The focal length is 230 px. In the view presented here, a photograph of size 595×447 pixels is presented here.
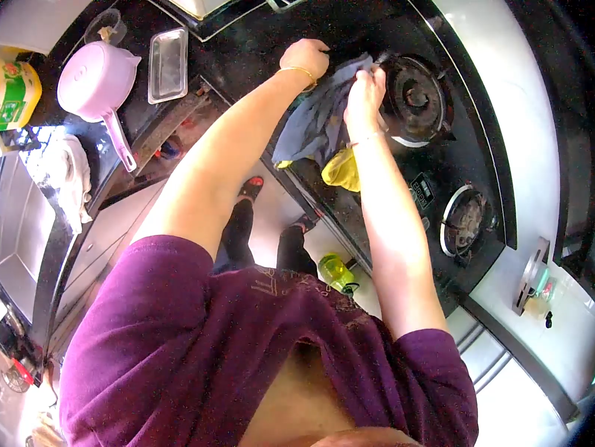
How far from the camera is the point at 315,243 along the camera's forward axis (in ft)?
4.965

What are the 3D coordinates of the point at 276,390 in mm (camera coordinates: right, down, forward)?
(-15, 140, 156)

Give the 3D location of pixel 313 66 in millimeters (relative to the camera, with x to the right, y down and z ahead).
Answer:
(30, -244, 296)

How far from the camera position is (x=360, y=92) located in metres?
0.311

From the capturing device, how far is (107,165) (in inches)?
13.38

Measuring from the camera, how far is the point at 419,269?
26.3cm

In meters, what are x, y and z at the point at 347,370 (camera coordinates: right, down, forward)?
(0.048, 0.132, 0.174)

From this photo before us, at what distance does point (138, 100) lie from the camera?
31.9cm

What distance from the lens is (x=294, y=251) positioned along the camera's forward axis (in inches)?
43.09

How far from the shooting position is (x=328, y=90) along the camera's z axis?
34.3 centimetres

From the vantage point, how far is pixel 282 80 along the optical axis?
0.894 ft

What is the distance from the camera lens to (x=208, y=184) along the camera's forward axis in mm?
203
